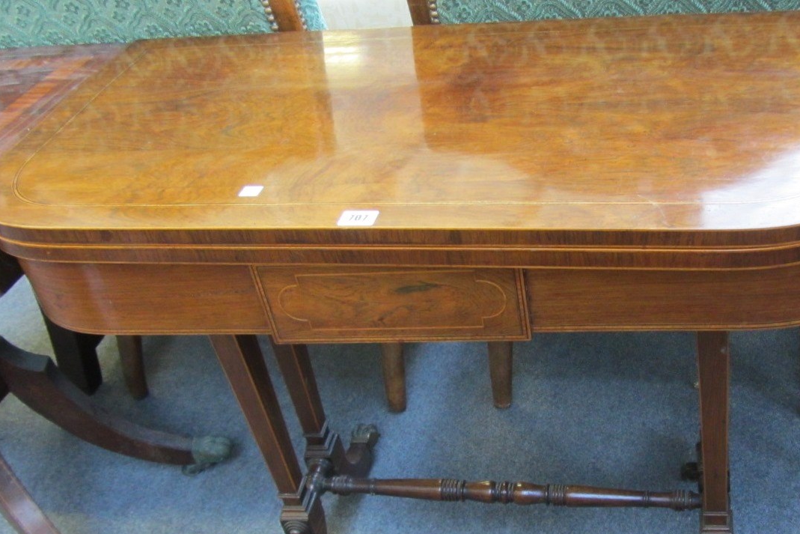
how long the inlaid oval panel on frieze in real life
Give it in cm. Tell me briefly.
My estimate is 25 cm.
Measure the table apron at <441, 296> to the inlaid oval panel on frieze at <394, 304>, straight line. Give it in cm. Tell me briefly.
About 5 cm, straight-line.
Seen from the camera, which is farther off, the tapered table leg at <290, 493> or the table apron at <441, 296>? Tell me briefly.
The tapered table leg is further.
